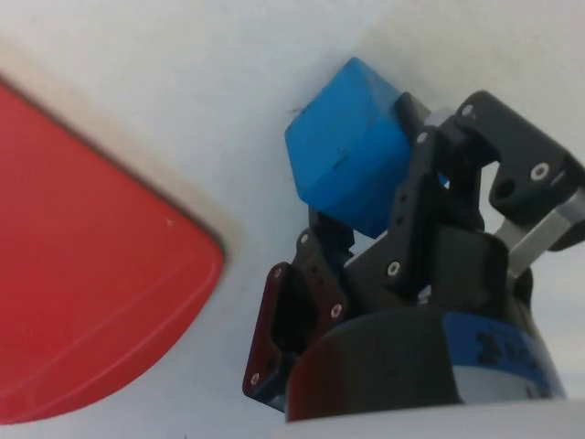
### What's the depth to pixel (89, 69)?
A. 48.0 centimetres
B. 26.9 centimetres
B

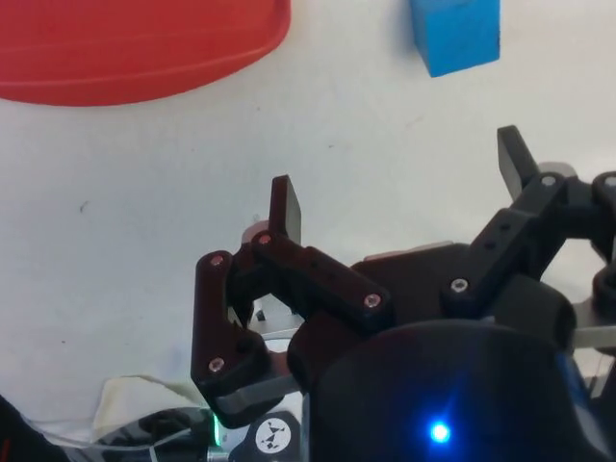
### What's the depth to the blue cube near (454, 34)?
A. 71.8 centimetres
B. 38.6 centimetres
B

